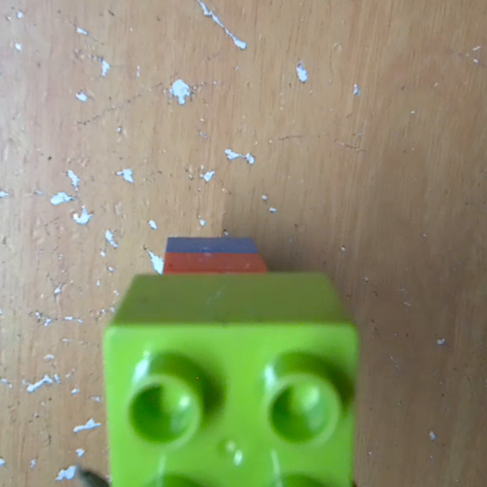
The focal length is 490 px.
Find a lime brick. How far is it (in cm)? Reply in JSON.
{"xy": [228, 350], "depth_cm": 6.0}
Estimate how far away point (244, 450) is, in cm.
6.2
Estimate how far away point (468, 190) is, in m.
0.223
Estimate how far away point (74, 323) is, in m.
0.222
